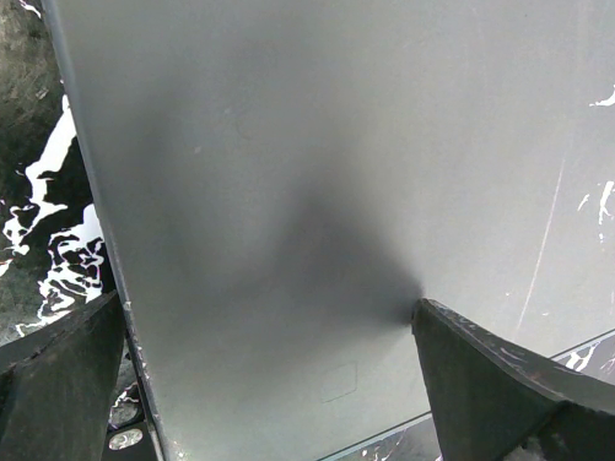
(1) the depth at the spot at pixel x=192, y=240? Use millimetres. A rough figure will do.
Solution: 106 millimetres
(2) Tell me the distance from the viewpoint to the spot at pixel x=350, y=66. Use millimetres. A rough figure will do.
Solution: 109 millimetres
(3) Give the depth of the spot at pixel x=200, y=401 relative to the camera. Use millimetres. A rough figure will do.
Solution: 124 millimetres
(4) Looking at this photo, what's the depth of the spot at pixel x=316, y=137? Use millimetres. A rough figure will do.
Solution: 111 millimetres
